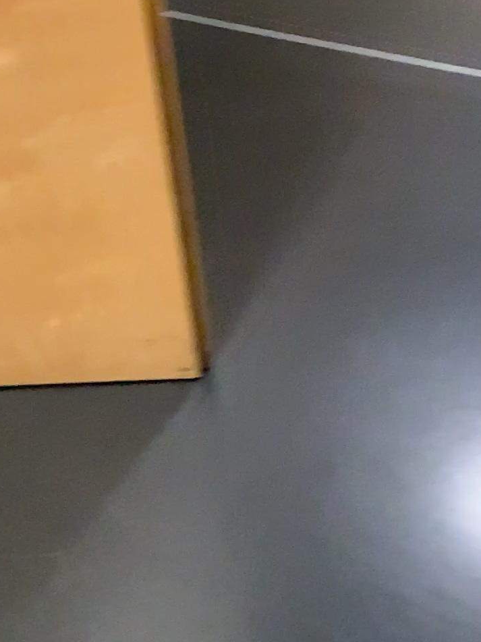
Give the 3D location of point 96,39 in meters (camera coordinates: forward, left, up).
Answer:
(1.34, 0.18, 0.36)

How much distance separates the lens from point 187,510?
5.33ft

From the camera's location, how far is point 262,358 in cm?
182

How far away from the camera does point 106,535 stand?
63.2 inches

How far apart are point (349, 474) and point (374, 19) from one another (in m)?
1.36

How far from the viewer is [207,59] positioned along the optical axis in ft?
8.22

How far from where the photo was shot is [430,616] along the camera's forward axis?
1476 millimetres

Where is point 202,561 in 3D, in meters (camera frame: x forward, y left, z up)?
(1.56, 0.06, -0.34)

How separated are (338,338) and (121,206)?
0.49 meters

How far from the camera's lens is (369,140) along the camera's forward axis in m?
2.23

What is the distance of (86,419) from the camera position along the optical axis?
177cm

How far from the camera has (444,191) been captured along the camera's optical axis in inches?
82.2

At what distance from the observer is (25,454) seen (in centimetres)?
172

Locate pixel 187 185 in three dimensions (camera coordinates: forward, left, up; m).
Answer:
(2.14, 0.11, 0.27)
